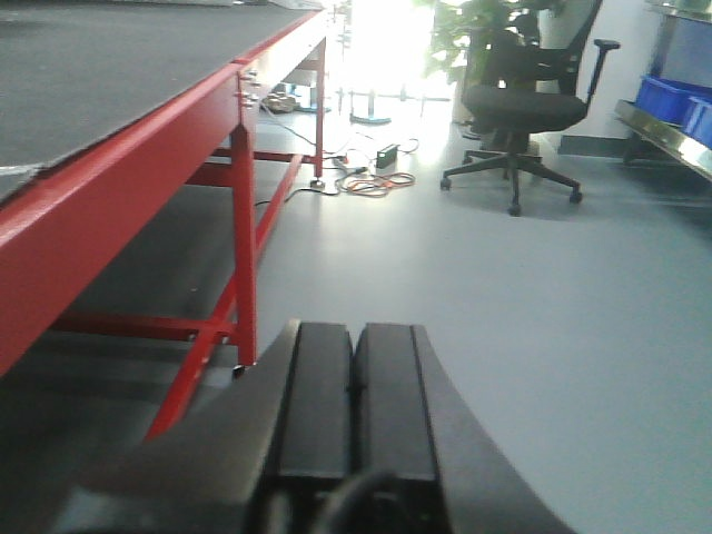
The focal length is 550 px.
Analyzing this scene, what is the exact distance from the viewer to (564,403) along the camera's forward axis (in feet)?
4.54

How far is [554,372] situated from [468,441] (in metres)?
1.53

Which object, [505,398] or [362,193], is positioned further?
[362,193]

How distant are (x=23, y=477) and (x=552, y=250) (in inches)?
71.07

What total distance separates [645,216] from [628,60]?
94.3cm

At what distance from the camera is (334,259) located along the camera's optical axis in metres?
1.96

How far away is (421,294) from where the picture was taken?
5.851ft

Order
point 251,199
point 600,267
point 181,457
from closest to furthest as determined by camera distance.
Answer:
1. point 181,457
2. point 251,199
3. point 600,267

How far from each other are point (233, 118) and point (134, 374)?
78.4 centimetres

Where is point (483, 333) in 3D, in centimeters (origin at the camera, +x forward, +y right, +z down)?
(162.1, 41.2, 27.2)

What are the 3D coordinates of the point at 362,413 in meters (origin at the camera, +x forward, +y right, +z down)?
(0.094, 0.003, 0.029)

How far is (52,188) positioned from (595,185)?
2.78 meters

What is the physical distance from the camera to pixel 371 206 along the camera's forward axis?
239.6cm

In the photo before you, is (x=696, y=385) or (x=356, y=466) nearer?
(x=356, y=466)

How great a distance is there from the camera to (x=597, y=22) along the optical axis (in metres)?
2.83

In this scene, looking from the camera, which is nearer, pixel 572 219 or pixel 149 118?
pixel 149 118

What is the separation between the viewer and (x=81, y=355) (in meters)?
1.46

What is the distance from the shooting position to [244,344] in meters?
1.33

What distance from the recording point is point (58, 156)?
20.01 inches

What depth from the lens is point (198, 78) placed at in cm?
86.8

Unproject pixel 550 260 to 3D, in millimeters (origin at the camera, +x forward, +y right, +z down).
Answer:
(2030, 761, 74)

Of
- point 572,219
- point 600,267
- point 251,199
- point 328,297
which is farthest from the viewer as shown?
point 572,219
